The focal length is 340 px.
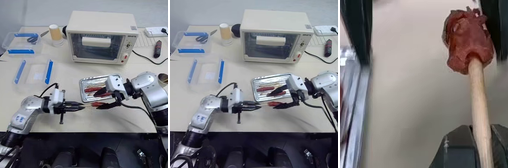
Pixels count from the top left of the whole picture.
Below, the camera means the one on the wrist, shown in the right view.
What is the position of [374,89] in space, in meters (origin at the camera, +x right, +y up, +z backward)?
(-0.039, -0.005, -0.278)

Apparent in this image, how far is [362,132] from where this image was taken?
0.751ft

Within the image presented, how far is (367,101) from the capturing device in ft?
0.871

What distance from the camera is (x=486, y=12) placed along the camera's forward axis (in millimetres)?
161

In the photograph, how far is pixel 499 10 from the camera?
14.6 cm

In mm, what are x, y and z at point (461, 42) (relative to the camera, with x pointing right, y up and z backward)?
(15, 17, -139)

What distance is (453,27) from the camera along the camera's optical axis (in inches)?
5.99

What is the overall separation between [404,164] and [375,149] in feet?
0.076

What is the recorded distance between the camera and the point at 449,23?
0.519 ft

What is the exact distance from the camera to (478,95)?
0.355 feet

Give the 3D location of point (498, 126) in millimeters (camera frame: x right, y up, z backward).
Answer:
(20, -12, -91)

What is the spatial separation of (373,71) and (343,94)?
0.158ft

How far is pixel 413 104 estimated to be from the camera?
0.854 feet

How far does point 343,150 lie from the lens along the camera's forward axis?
0.219 m
